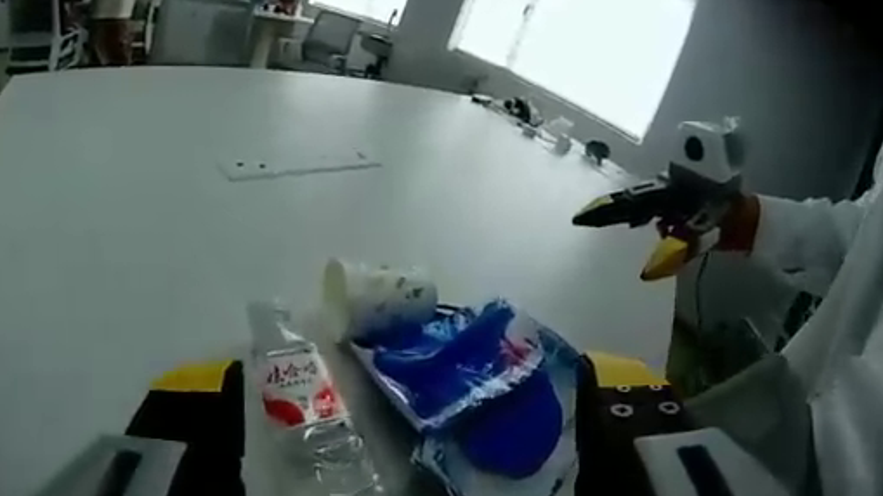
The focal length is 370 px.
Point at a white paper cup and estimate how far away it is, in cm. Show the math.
Pixel: (366, 299)
Endpoints: (379, 267), (379, 330)
Size in pixels = 330 − 267 = 63 px
Actual size ≈ 4.8 cm
Distance = focal length × actual size / size in pixels = 370 × 4.8 / 63 = 28.2 cm
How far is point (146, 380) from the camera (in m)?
0.183
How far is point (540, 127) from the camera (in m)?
1.658
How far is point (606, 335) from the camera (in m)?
0.411
